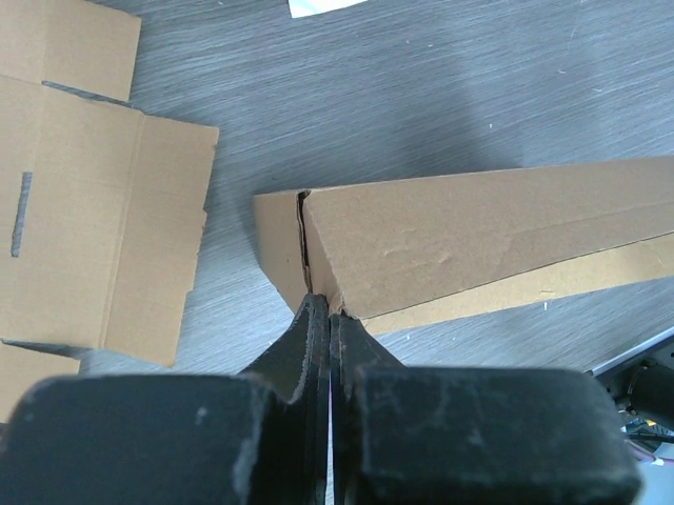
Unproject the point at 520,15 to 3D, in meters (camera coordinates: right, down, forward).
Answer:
(0.168, -0.220, 0.376)

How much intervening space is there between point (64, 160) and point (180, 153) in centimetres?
8.0

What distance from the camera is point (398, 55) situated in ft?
1.14

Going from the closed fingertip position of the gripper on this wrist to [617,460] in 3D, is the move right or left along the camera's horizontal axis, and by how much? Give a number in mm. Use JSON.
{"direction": "right", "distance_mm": 24}

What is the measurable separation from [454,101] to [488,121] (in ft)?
0.13

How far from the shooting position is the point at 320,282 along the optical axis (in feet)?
0.52

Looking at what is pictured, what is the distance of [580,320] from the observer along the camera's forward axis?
44.5 centimetres

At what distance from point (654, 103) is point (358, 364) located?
518 millimetres

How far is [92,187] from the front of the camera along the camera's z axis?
293 millimetres

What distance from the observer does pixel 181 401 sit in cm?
3.2

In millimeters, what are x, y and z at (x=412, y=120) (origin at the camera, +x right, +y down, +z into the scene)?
(64, -117, 358)

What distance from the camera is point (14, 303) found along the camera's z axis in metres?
0.29

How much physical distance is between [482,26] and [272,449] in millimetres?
417

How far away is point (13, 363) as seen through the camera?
28.9cm

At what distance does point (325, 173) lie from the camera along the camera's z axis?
342 millimetres

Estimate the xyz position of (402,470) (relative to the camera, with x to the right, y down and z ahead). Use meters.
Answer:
(0.005, 0.015, 0.029)

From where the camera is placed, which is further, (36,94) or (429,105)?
(429,105)

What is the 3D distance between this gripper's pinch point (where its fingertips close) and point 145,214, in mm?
208

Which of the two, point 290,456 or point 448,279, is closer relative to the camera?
point 290,456

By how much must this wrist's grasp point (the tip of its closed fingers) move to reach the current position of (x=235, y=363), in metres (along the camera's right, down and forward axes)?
(-0.081, 0.071, 0.191)

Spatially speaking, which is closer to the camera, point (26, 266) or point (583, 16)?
point (26, 266)

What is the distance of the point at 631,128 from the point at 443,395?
519mm

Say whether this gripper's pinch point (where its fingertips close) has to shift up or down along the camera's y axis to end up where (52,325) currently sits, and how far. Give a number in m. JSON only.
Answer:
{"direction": "down", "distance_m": 0.033}

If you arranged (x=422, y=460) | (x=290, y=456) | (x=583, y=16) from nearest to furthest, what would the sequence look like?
1. (x=422, y=460)
2. (x=290, y=456)
3. (x=583, y=16)

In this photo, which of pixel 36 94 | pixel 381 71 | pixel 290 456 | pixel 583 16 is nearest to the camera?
pixel 290 456

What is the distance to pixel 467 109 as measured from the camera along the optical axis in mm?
372

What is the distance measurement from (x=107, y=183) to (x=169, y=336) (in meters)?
0.12
